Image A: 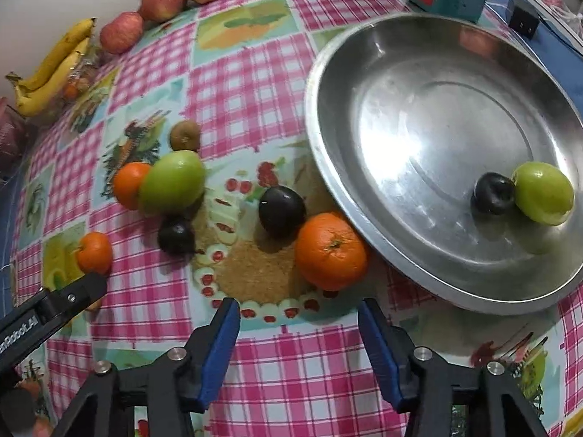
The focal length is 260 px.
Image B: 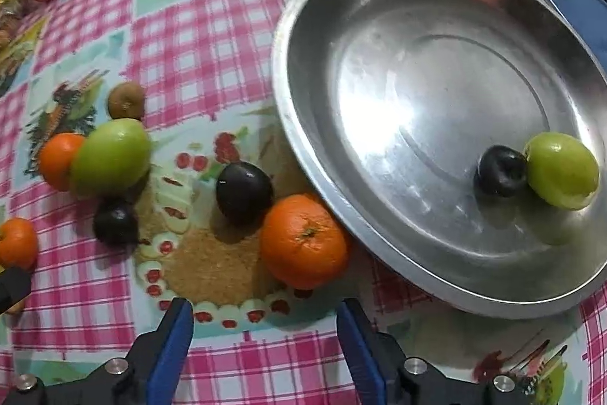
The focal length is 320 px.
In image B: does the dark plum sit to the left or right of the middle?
right
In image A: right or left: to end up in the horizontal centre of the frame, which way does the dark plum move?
left
